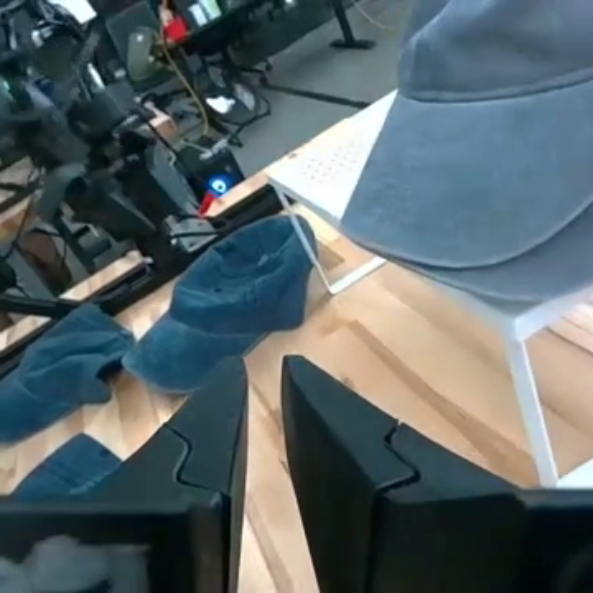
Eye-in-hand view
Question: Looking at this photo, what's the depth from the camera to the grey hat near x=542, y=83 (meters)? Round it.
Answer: 0.21 m

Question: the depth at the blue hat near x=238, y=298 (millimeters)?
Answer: 559 mm

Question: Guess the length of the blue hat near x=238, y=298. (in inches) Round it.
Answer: 9 in

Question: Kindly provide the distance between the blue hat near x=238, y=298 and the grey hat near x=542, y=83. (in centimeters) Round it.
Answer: 37 cm

